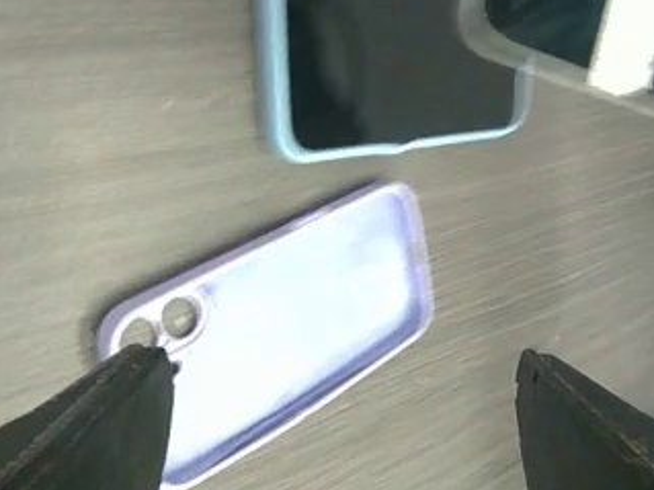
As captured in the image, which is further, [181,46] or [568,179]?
[568,179]

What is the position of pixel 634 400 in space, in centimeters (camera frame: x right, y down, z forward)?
(21.3, 10.8, 54.5)

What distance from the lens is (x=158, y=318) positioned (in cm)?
29.1

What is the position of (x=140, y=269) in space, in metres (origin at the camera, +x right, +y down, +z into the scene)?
(-0.065, 0.009, 0.285)

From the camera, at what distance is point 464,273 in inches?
15.82

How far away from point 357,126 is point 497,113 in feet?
0.297

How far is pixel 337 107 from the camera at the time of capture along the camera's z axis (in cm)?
31.8

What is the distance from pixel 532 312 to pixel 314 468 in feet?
0.535

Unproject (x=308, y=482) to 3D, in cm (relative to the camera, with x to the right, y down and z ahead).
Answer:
(-0.8, 10.5, 35.3)

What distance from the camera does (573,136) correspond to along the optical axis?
0.448 metres

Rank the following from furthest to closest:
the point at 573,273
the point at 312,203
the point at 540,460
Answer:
the point at 573,273 → the point at 312,203 → the point at 540,460

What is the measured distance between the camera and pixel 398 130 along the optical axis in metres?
0.342

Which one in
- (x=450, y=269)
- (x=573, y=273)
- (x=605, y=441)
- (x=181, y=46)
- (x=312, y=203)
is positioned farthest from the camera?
(x=573, y=273)

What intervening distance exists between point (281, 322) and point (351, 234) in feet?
0.164

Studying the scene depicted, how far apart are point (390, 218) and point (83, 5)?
6.29 inches

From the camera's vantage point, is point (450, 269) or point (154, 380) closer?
point (154, 380)

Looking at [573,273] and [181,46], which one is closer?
[181,46]

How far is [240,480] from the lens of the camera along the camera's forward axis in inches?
12.92

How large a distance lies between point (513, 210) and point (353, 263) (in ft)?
0.380

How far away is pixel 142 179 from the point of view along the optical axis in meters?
0.281

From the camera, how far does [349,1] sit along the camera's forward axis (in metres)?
0.314

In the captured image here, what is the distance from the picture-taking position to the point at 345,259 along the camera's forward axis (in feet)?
1.135

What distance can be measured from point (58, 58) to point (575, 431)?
0.207m
